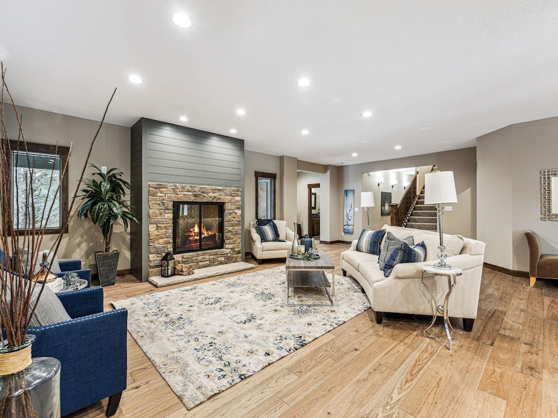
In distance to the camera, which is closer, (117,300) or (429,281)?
(429,281)

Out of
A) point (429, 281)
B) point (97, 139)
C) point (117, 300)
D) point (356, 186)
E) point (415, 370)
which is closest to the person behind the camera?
point (415, 370)

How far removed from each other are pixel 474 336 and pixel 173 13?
3796 millimetres

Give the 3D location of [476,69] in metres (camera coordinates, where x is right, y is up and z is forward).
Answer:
(2.02, 1.43, 2.79)

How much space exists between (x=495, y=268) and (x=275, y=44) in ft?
17.8

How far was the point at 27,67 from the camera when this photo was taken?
2835mm

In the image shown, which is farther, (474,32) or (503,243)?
(503,243)

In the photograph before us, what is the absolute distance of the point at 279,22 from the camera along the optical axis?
2.14 m

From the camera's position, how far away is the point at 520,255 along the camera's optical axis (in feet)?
15.1

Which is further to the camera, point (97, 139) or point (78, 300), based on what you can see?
point (97, 139)

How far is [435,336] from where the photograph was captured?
2.58m

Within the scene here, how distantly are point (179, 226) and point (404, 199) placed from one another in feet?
21.1

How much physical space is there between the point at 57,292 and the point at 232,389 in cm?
149

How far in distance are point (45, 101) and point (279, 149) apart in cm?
424

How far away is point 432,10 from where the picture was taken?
2010 millimetres

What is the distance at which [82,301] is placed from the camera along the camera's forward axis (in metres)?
2.10

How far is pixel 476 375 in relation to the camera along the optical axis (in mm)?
2007

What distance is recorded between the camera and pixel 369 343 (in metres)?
2.46

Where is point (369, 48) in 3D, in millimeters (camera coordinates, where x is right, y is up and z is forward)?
(814, 1447, 2456)

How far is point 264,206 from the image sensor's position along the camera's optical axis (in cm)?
701

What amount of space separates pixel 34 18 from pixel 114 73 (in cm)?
80

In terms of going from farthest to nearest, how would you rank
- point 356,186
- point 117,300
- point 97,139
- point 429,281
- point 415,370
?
point 356,186, point 97,139, point 117,300, point 429,281, point 415,370

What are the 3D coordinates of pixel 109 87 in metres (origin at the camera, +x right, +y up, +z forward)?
(-2.02, 1.45, 3.27)
